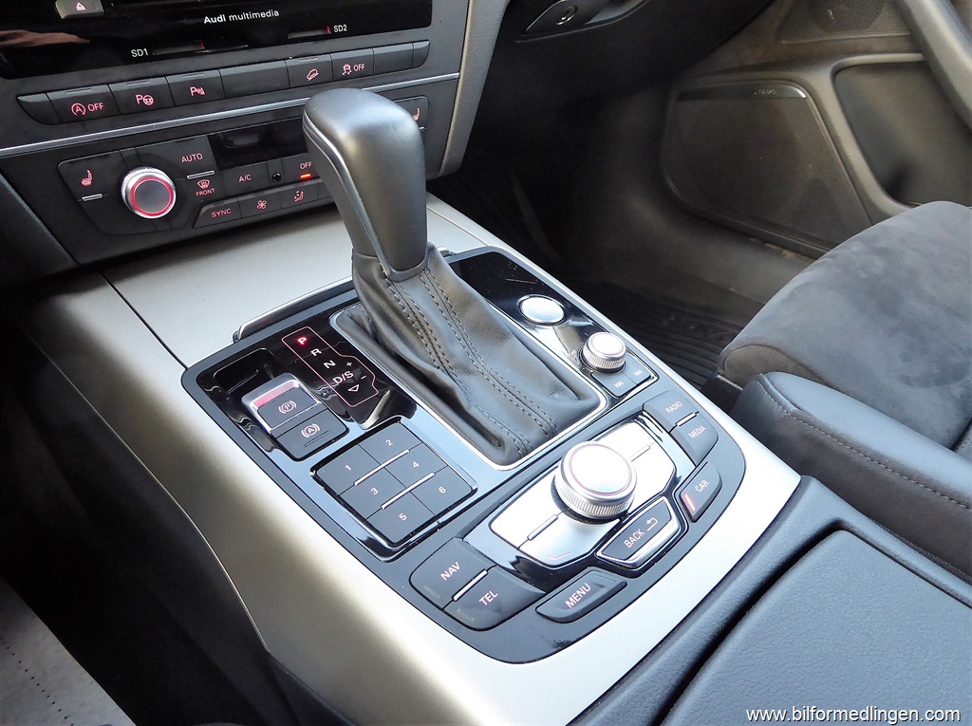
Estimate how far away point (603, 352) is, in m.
0.419
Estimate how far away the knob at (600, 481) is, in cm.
34.1
